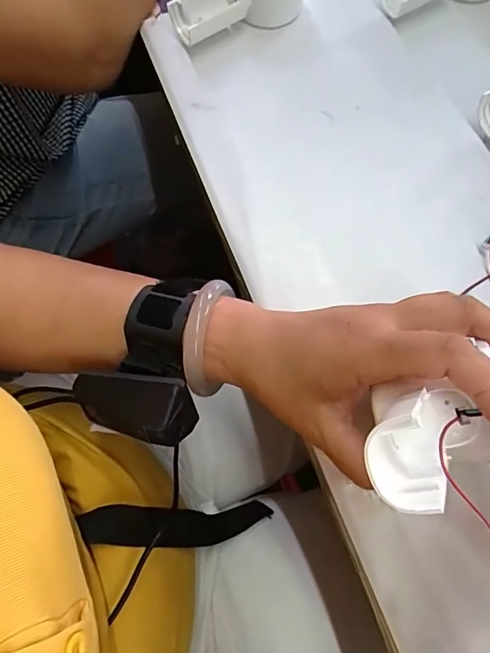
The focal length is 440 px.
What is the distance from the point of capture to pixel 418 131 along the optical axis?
12.47 inches

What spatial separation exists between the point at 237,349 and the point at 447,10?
0.35 meters

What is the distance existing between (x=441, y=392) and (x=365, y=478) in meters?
0.06

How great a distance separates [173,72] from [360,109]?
15.1cm

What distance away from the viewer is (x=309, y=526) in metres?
0.46

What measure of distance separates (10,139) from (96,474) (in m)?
0.34

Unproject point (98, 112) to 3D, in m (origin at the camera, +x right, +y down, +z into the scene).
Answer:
(-0.186, -0.275, 0.566)

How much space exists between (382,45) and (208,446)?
14.67 inches

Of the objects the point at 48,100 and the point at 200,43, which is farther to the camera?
the point at 48,100

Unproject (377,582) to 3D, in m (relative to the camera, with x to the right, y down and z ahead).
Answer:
(0.074, 0.141, 0.241)

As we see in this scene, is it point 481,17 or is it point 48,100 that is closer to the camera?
point 481,17

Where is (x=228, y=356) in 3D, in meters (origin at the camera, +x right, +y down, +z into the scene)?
(-0.008, 0.016, 0.234)

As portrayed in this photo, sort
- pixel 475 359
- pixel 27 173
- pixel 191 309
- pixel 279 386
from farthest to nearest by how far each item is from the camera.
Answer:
pixel 27 173 > pixel 191 309 > pixel 279 386 > pixel 475 359

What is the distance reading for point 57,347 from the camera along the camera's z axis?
27.2cm

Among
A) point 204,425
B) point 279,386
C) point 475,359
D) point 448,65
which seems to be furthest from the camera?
point 204,425

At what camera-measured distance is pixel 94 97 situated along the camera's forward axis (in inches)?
22.07

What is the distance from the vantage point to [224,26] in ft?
1.14

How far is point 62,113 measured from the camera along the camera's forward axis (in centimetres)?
52.4

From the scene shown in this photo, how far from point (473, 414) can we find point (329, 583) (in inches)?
13.04

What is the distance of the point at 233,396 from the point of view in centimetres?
41.0

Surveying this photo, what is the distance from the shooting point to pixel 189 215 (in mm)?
608

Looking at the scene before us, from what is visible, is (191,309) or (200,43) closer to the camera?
(191,309)

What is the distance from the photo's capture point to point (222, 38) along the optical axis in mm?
354
